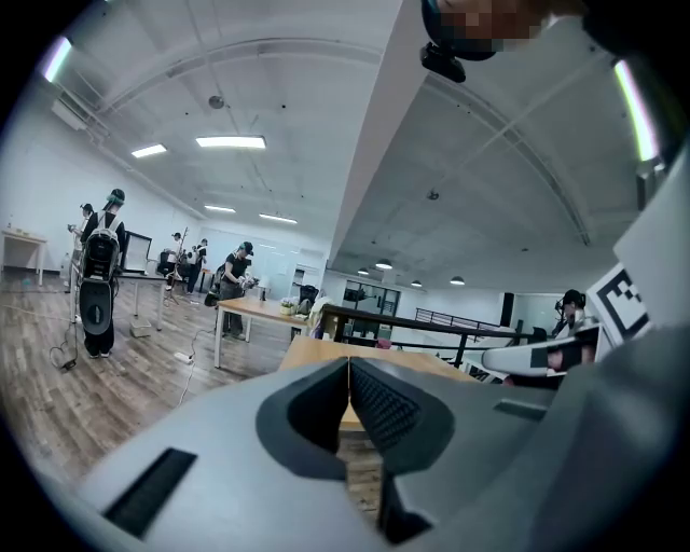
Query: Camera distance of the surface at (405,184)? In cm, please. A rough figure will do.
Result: 281
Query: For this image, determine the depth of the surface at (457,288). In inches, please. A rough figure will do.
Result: 228
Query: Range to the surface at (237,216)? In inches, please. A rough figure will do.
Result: 191
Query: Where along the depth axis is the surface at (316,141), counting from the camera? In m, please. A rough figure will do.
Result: 2.44
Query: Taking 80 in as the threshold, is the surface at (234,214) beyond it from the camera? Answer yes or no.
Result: Yes.
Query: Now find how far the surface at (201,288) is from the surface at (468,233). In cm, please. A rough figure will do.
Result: 812
